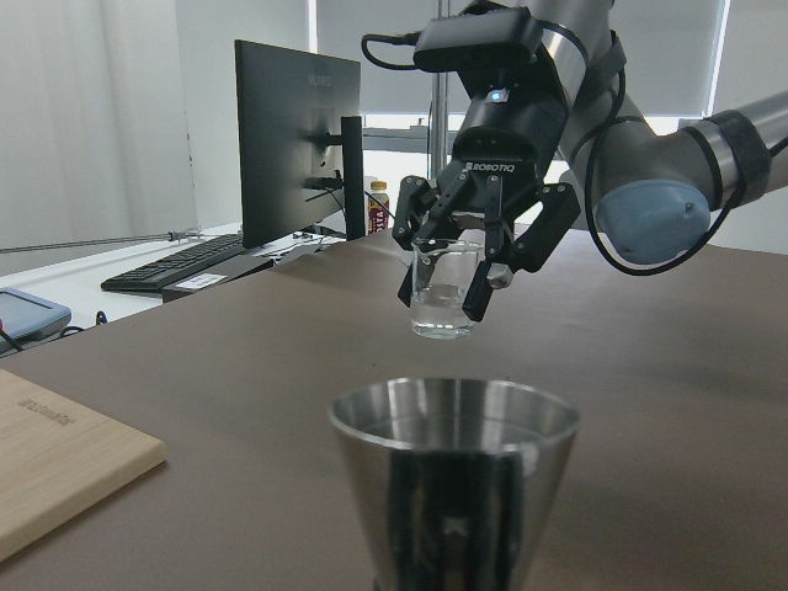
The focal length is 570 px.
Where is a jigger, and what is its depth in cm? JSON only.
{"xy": [456, 462], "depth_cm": 14.3}
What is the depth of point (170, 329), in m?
0.696
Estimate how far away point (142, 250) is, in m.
1.459
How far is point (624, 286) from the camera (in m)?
0.859
